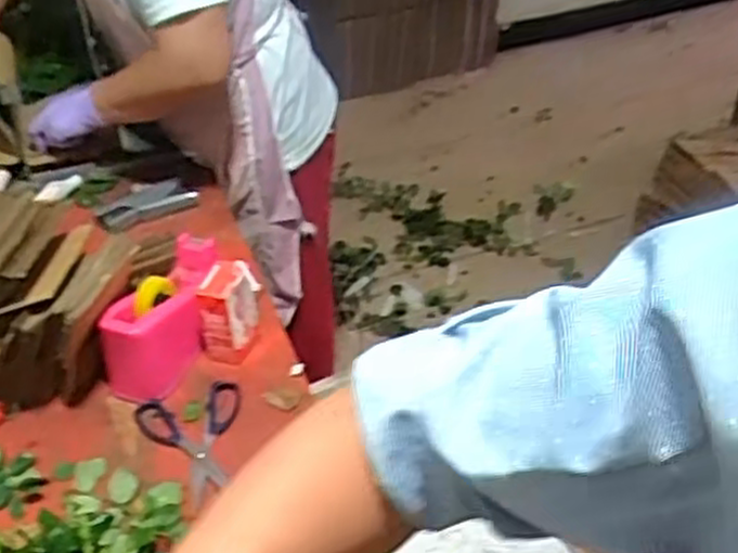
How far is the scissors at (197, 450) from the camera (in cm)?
96.6
